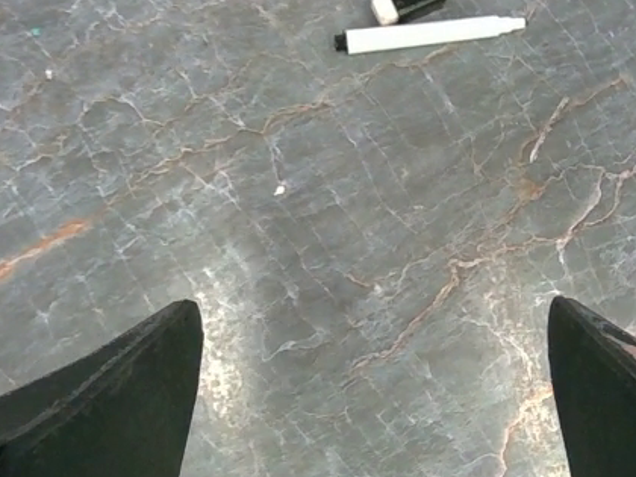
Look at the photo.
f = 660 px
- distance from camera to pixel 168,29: 28 centimetres
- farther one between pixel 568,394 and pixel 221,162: pixel 221,162
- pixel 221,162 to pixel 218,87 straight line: 3 centimetres
